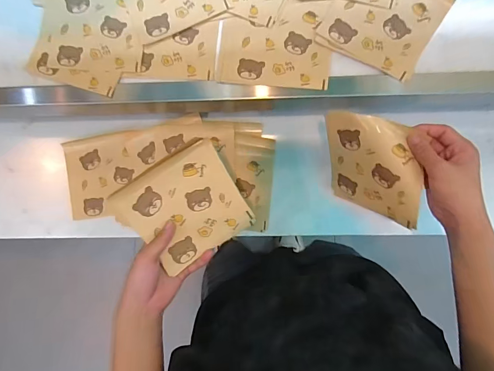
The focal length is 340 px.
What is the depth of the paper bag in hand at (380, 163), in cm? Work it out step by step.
Endpoints: (328, 112), (415, 229)
Real size ≈ 20.0 cm
Apparent size = √((415 - 328)² + (229 - 112)²) = 146 px
Depth = focal length × real size / apparent size = 340 × 20.0 / 146 = 46.6 cm
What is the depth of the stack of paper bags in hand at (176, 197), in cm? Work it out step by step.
Endpoints: (117, 220), (218, 153)
Real size ≈ 16.5 cm
Apparent size = √((218 - 117)² + (220 - 153)²) = 121 px
Depth = focal length × real size / apparent size = 340 × 16.5 / 121 = 46.4 cm
